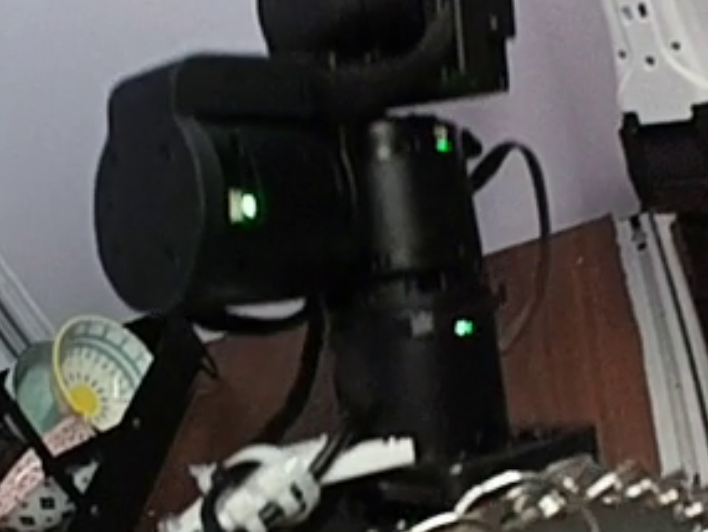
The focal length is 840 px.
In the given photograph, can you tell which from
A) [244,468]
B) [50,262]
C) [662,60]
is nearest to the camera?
[244,468]

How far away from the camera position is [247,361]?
2.524 feet

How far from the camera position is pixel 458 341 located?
0.830ft

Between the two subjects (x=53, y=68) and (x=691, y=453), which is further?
(x=53, y=68)

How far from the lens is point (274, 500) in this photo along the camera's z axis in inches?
8.66

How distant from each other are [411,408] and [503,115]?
1.665 ft

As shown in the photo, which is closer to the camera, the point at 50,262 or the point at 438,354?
the point at 438,354

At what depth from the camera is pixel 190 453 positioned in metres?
0.677

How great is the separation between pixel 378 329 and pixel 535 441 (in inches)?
2.36

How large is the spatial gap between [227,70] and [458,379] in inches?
4.46

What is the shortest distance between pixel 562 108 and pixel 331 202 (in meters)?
0.518

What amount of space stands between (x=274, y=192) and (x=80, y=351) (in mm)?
562

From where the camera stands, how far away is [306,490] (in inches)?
8.93

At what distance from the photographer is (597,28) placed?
0.660 metres

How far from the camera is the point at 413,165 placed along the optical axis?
9.88 inches

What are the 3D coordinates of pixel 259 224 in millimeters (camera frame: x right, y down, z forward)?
(-24, -10, 210)

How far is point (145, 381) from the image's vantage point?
0.660m

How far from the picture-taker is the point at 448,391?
9.83 inches

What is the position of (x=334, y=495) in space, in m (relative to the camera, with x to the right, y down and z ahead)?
(-0.005, 0.068, 0.244)

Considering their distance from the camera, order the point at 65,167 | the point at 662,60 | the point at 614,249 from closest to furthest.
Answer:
the point at 662,60 < the point at 614,249 < the point at 65,167

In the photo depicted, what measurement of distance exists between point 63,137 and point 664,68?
0.614 meters

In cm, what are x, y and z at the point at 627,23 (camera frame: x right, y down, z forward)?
(15.4, -13.4, 43.9)
